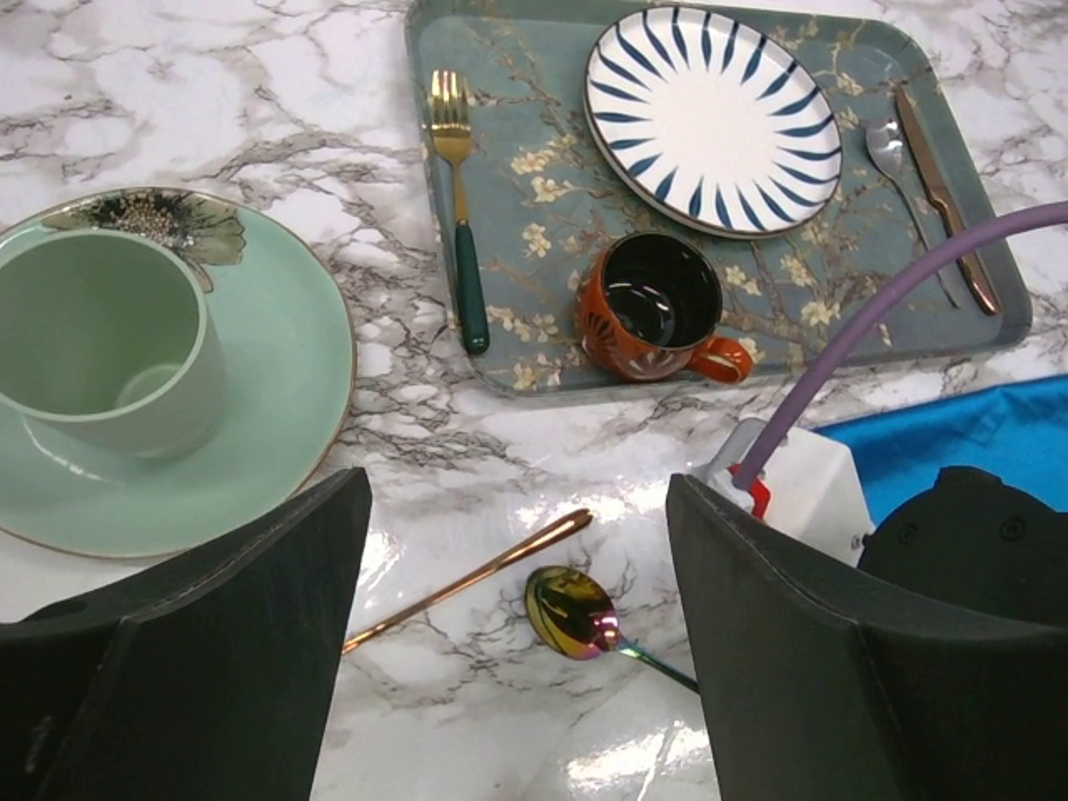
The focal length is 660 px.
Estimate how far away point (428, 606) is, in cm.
34.2
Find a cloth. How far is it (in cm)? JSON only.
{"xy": [1007, 429], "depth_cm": 46.9}
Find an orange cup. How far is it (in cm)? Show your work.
Pixel: (651, 292)
Opposite edges: (578, 305), (721, 308)
Span in the image = sqrt((721 - 578)**2 + (308 - 305)**2) = 143 px
Actual span ~ 8.1 cm
Depth = focal length * actual span / span in the image = 660 * 8.1 / 143 = 37.4 cm
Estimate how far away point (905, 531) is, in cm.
18.3
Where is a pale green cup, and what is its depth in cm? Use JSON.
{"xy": [109, 341], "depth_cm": 30.1}
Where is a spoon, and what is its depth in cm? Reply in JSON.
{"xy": [569, 608], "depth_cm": 32.7}
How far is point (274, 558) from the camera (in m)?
0.100
